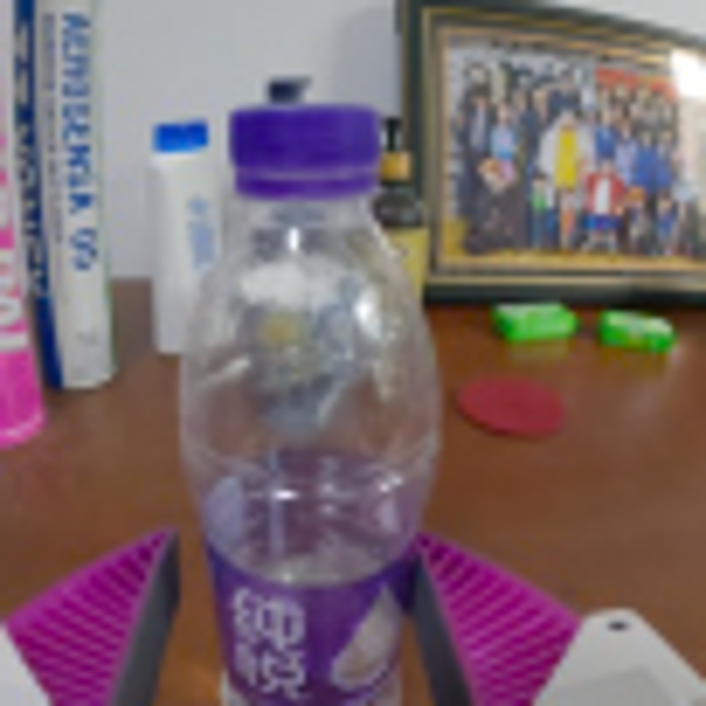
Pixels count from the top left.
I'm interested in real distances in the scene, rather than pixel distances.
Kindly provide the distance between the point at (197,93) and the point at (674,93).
583 millimetres
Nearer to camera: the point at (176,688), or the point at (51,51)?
the point at (176,688)
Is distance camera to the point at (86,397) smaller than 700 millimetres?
yes
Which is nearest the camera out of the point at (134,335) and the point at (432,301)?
the point at (134,335)
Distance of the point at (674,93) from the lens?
620 millimetres
